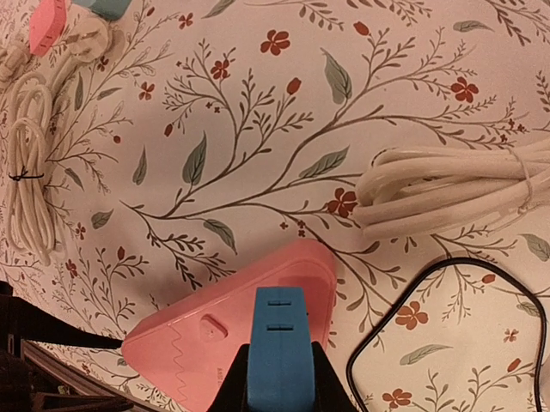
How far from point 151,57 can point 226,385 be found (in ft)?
0.65

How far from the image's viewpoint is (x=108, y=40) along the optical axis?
6.49 inches

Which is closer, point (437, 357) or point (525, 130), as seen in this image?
point (525, 130)

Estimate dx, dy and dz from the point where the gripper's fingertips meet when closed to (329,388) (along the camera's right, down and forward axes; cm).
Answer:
(1.2, -0.6, -2.9)

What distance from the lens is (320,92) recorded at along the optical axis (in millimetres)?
143

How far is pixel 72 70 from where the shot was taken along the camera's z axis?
200mm

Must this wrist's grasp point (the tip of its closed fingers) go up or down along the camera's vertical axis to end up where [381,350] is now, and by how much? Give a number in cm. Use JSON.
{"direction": "down", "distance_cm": 3.2}

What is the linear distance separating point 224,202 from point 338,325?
3.79 inches

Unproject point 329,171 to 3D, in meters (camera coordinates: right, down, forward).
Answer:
(0.027, -0.017, 0.147)

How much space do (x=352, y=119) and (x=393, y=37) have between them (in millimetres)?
52

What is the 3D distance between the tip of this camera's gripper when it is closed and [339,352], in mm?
81

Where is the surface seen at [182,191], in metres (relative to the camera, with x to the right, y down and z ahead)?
(-0.058, -0.008, 0.175)

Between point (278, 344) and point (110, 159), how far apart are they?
18.4 cm

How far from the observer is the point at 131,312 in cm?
20.4

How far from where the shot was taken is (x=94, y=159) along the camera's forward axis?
19.8 centimetres

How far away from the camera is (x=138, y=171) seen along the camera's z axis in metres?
0.18

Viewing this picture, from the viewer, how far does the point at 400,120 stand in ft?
0.44

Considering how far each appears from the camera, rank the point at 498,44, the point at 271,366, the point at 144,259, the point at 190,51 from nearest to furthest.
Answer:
the point at 271,366 < the point at 498,44 < the point at 190,51 < the point at 144,259

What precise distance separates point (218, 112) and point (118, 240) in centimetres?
12.3

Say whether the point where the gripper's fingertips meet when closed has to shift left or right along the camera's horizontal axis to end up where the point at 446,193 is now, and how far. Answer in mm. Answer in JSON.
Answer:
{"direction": "right", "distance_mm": 65}

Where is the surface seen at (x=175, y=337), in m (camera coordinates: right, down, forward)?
(-0.052, 0.069, 0.135)

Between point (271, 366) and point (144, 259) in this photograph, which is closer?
point (271, 366)

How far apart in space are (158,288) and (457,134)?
0.685ft

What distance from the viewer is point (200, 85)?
16.3cm

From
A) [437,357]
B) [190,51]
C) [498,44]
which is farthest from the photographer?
[190,51]

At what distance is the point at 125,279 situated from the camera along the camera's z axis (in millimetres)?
201
